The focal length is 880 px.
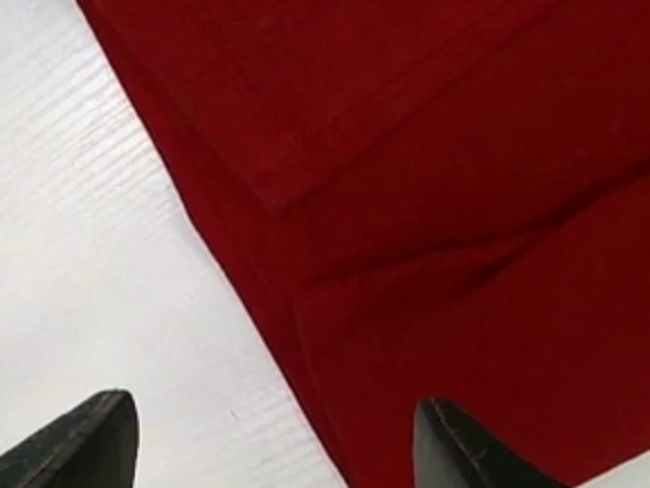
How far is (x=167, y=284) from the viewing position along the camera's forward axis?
28.9 centimetres

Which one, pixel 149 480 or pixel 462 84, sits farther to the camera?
pixel 149 480

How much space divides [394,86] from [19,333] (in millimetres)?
150

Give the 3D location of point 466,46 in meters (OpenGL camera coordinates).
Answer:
(0.041, 0.057, -0.262)

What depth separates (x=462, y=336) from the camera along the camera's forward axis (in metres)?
0.28

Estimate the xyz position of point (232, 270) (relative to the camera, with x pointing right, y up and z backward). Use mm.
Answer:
(-30, -9, -283)

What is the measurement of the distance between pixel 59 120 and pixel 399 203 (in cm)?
11.1

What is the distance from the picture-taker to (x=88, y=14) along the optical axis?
0.899 feet

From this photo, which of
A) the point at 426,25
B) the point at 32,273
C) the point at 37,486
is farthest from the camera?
the point at 32,273

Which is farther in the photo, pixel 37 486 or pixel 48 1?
pixel 48 1

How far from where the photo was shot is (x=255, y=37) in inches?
10.50

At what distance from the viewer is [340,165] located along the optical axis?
0.27 m

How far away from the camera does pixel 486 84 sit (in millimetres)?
263

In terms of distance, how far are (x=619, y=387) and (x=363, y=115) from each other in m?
0.12

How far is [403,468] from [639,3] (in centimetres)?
15.8

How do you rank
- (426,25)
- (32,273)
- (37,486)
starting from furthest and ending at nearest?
(32,273)
(426,25)
(37,486)

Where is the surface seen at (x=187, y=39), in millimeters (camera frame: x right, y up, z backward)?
(-41, 61, -269)

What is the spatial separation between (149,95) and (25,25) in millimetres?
45

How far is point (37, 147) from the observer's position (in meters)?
0.28

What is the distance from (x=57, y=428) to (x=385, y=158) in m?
0.17

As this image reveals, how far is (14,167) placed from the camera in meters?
0.29

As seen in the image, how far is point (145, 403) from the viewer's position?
29.7 centimetres

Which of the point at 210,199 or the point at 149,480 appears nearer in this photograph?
the point at 210,199
